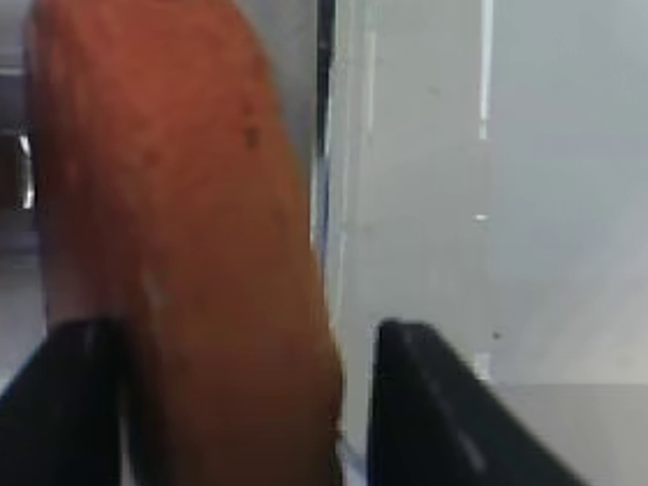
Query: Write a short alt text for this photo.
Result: A blurry close-up of a long orange object near two dark gripper fingers.
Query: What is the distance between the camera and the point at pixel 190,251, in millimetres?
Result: 101 mm
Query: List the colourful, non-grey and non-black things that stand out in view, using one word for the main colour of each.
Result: Orange
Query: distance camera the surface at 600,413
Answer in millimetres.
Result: 217 mm
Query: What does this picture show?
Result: A long, rounded, orange-red object fills much of the left side, with dark gripper tips at the bottom and a pale, shiny surface on the right.
